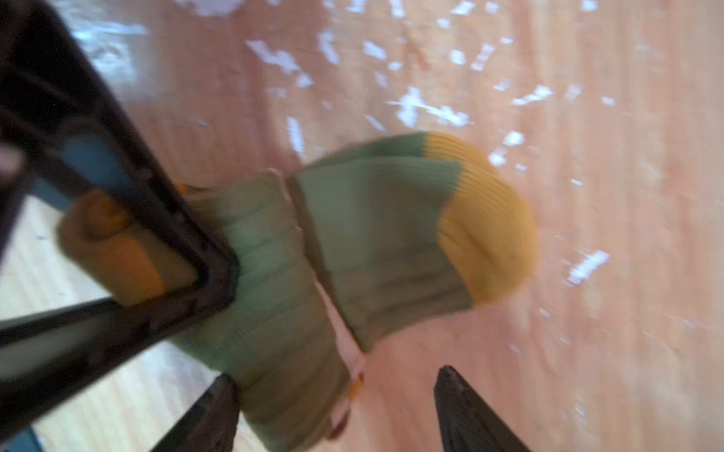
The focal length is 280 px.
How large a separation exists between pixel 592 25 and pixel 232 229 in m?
0.214

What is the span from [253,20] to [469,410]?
15.2cm

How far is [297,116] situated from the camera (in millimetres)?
124

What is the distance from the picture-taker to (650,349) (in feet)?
0.686

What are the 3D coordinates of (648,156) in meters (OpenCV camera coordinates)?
(0.175, -0.040, 0.187)

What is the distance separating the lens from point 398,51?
0.440 ft

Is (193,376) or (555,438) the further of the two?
(555,438)

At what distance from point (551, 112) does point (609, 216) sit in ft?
0.242

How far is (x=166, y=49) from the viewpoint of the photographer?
4.17 inches

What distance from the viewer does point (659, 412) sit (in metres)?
0.219

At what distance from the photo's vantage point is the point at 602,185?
0.180 m

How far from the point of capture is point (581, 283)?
0.605 ft

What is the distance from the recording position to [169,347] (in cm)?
11.9

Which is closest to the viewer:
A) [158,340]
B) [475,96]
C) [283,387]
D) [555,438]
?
[158,340]

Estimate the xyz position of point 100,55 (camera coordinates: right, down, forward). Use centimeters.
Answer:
(-10.3, -6.3, 10.0)

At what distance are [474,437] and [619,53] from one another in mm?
210

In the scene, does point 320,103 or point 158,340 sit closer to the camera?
point 158,340

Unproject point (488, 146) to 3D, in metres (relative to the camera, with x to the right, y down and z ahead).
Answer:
(0.066, -0.040, 0.154)

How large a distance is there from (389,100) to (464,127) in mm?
43

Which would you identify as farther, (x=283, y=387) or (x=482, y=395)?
(x=482, y=395)

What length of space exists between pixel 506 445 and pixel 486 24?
0.166 metres

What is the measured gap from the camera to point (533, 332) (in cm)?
17.8

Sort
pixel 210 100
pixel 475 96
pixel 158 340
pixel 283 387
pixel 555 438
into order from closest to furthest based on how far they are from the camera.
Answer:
pixel 158 340, pixel 283 387, pixel 210 100, pixel 475 96, pixel 555 438
